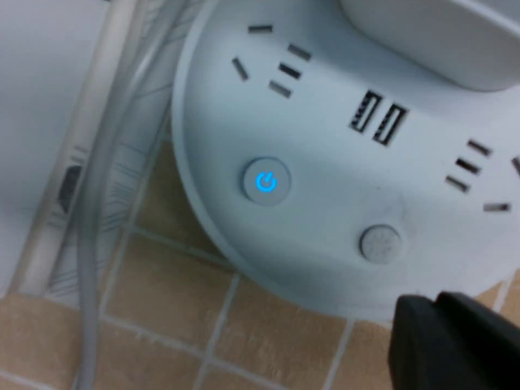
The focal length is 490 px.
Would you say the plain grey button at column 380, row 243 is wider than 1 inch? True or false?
False
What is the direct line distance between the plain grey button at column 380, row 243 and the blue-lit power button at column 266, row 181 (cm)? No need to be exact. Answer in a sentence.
Measured in 3D, the distance from the plain grey button at column 380, row 243 to the blue-lit power button at column 266, row 181 is 4 centimeters.
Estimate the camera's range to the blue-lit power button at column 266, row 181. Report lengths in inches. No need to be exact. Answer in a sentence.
Seen from the camera, the blue-lit power button at column 266, row 181 lies at a depth of 6 inches.
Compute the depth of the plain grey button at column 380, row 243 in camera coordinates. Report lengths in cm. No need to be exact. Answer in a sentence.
The distance between the lens and the plain grey button at column 380, row 243 is 16 centimeters.
